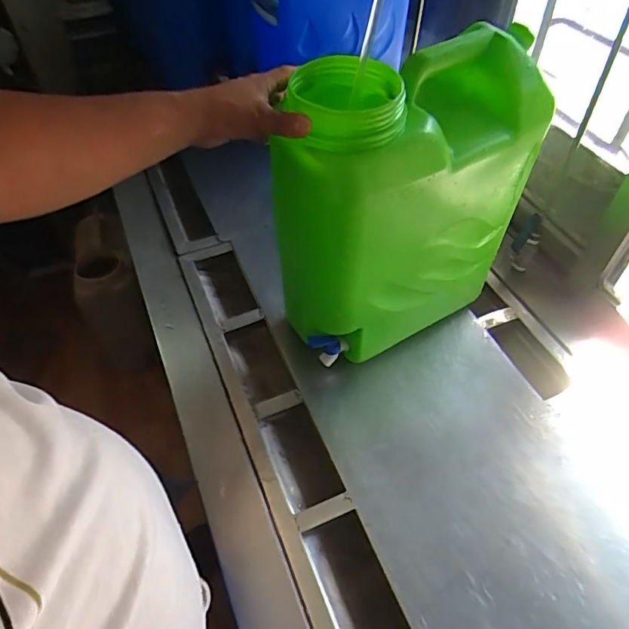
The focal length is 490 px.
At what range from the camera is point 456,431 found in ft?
2.28

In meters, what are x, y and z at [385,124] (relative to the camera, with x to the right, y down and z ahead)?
(0.066, -0.177, 0.451)

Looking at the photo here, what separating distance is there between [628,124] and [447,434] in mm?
1000

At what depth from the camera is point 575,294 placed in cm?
84.3

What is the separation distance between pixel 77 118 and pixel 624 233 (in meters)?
0.73

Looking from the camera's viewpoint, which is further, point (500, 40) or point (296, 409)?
point (296, 409)

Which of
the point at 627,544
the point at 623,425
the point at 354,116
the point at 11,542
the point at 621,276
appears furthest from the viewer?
the point at 621,276

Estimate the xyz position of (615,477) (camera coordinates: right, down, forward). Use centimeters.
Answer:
(40.2, 21.7, 65.0)

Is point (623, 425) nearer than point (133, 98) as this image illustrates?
No

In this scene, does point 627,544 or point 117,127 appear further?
point 627,544

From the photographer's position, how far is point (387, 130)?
0.46 metres

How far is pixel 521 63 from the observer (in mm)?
538

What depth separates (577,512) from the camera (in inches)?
24.47

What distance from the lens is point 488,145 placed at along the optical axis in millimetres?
548

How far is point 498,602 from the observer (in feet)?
1.83

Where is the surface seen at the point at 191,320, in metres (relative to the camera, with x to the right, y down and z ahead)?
(-0.207, 0.010, 0.820)

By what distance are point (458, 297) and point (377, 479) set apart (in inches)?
11.60

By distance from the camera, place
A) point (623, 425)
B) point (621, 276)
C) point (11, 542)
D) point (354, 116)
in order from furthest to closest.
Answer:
point (621, 276)
point (623, 425)
point (354, 116)
point (11, 542)

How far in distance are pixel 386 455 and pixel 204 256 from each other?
19.62 inches

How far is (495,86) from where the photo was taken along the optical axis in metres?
0.56

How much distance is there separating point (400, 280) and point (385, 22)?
73.3cm

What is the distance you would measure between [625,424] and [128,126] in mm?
752

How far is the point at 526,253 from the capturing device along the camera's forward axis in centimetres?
85.6
